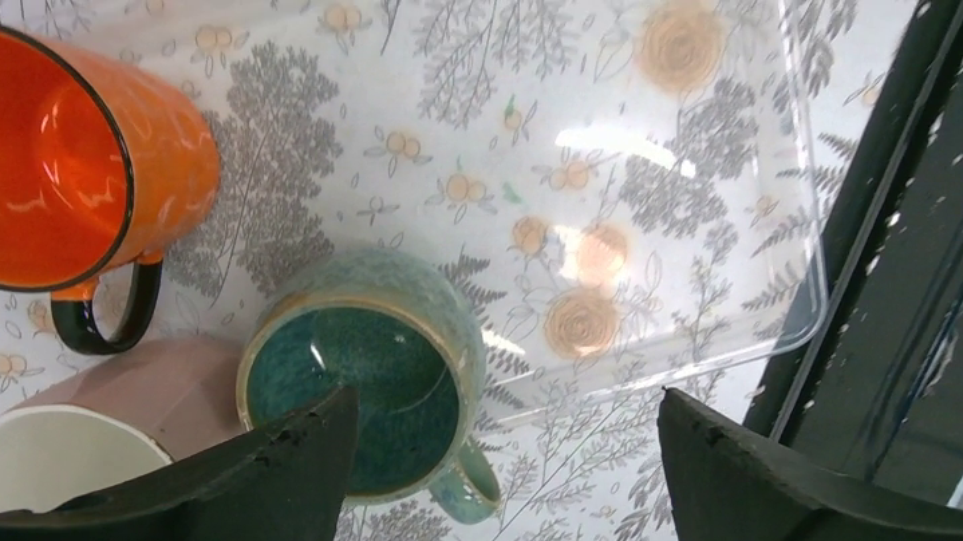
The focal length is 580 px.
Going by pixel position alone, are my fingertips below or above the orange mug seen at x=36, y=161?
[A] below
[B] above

A

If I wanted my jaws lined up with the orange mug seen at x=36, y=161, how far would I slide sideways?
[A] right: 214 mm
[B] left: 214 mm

B

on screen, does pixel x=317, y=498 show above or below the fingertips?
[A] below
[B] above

A

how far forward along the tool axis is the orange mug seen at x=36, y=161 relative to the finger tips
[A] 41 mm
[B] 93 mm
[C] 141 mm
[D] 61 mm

C

